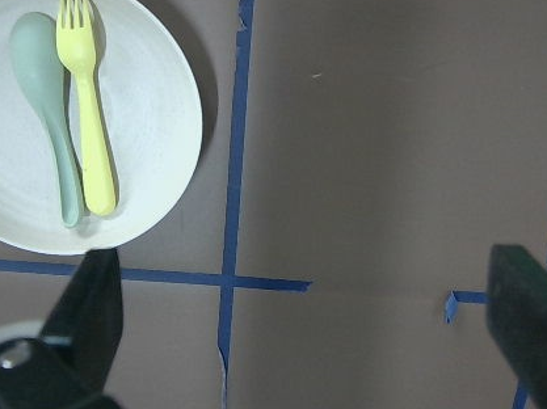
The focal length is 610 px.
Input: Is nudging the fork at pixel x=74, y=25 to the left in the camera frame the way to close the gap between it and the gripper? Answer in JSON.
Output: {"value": "no"}
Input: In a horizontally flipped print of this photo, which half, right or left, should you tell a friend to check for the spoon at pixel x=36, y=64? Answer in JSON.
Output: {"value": "right"}
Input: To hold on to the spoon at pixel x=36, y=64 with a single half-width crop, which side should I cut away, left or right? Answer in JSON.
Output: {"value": "right"}
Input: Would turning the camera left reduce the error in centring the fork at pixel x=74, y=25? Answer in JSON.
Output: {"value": "yes"}
